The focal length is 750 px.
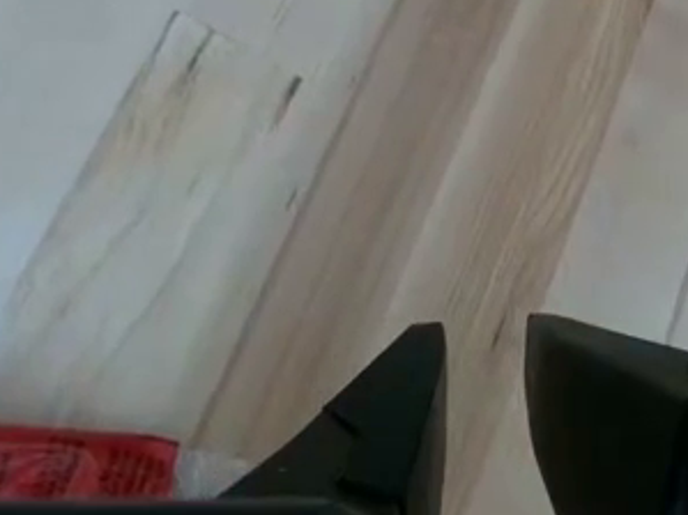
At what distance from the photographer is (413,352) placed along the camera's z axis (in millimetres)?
89

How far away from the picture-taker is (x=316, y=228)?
0.210 meters

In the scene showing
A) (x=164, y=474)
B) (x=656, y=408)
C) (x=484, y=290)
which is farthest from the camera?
(x=484, y=290)

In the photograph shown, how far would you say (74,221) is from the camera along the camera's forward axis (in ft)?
0.640

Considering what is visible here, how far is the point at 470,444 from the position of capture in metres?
0.213

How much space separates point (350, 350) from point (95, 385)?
6.6 centimetres

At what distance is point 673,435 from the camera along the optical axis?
6.5 cm

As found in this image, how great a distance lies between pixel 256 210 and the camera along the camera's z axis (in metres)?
0.207

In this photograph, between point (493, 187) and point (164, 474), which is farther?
point (493, 187)

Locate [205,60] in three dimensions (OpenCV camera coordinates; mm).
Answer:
(-38, -55, 208)

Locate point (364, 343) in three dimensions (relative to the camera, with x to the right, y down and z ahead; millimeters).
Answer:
(6, 24, 209)

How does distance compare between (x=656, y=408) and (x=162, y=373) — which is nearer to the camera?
(x=656, y=408)

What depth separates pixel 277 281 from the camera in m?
0.205

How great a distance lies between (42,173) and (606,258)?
0.165 meters

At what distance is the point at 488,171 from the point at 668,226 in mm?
67

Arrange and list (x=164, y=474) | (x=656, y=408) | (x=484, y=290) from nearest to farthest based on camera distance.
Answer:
1. (x=656, y=408)
2. (x=164, y=474)
3. (x=484, y=290)

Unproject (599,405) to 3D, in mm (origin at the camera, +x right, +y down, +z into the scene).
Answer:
(27, 16, 78)

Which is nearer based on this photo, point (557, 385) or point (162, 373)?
point (557, 385)

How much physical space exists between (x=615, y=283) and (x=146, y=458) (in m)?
0.147

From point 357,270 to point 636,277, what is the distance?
93 mm

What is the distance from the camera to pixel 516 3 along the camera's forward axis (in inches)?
9.22

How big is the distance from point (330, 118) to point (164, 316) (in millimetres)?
71

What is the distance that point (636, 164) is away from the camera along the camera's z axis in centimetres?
23.8
